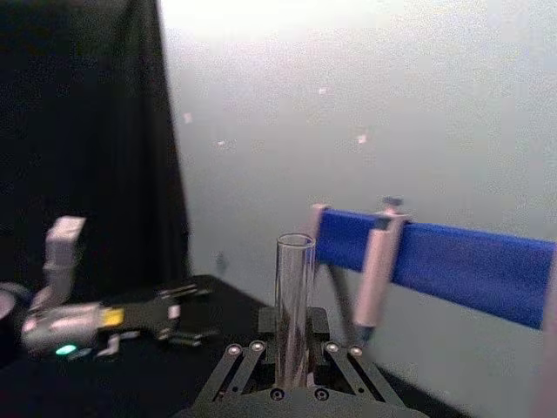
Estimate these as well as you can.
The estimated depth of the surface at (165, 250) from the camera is 1.069 meters.
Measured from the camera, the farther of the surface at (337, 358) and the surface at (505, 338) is the surface at (505, 338).
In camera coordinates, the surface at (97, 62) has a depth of 0.936 meters.
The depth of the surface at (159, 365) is 0.570 meters.
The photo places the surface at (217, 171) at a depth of 0.891 meters.
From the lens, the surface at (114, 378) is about 0.539 meters away.
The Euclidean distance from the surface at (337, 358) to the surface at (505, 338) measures 0.376 meters.
